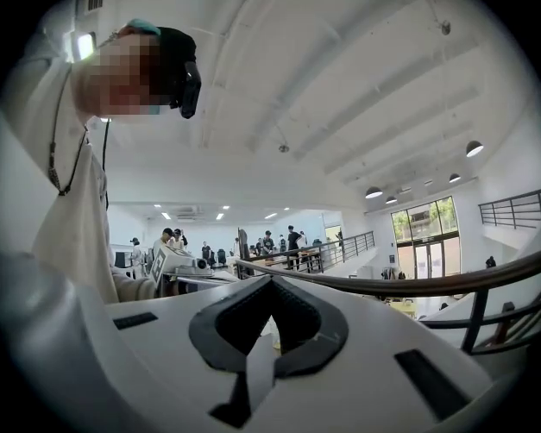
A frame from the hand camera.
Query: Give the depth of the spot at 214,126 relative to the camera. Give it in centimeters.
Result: About 200 centimeters.
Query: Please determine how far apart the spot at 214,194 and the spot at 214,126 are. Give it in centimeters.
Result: About 133 centimeters.
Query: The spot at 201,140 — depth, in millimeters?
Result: About 2280 millimeters.
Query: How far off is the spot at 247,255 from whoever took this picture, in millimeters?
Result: About 2896 millimeters.
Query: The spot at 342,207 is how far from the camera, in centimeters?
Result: About 502 centimeters.
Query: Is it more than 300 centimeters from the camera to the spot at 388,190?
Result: Yes.
